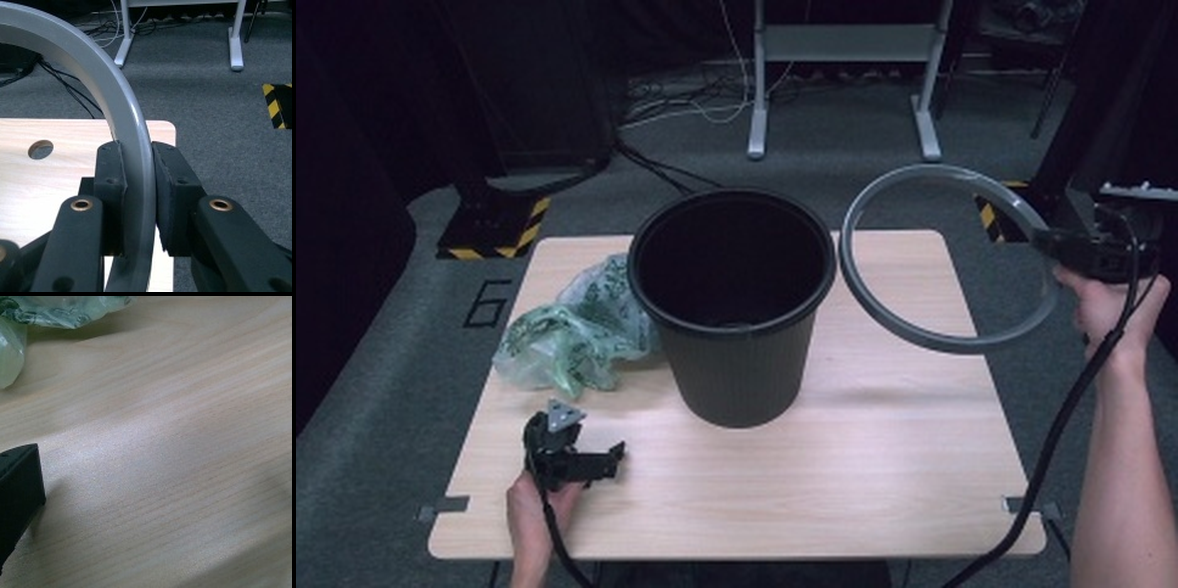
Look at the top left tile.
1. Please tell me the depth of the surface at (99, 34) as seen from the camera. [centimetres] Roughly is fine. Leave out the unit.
208
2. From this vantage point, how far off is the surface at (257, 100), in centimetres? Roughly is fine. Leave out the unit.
149
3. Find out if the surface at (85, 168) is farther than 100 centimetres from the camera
no
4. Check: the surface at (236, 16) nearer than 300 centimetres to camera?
yes
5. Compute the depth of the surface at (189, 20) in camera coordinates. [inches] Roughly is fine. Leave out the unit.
84
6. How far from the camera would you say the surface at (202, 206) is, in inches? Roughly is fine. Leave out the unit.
3
